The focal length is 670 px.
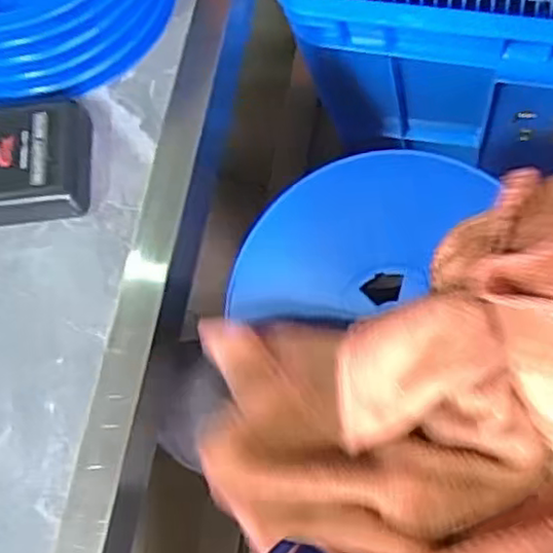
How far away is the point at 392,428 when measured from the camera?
0.221 metres

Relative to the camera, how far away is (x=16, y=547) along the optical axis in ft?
1.153

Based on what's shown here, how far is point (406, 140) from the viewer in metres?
0.723

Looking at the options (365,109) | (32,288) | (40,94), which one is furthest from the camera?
(365,109)

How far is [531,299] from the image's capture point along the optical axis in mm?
166

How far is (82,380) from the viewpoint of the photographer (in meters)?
0.380

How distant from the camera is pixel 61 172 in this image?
1.361 ft

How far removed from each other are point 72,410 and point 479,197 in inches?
9.48

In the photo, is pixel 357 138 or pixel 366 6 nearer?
pixel 366 6

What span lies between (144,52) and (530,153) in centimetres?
43.2

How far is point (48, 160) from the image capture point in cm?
41.5

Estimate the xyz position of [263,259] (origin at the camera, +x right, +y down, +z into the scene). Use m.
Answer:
(-0.005, -0.007, 0.360)

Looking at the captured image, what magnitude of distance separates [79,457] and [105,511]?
1.24 inches

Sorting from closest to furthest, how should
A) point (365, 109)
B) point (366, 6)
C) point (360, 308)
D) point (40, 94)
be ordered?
point (360, 308), point (40, 94), point (366, 6), point (365, 109)

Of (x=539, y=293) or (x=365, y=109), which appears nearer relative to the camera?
(x=539, y=293)

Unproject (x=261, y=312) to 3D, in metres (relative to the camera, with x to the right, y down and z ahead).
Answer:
(-0.006, 0.020, 0.354)

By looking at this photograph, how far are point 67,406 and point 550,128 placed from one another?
52.0 centimetres

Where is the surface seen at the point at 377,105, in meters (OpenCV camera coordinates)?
(0.110, -0.176, 0.712)

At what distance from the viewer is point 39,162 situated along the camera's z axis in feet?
1.354

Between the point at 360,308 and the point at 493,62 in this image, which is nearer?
the point at 360,308

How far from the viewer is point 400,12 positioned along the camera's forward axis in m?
0.521

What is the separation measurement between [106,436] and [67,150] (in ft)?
0.552

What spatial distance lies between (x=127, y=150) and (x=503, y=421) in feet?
1.005
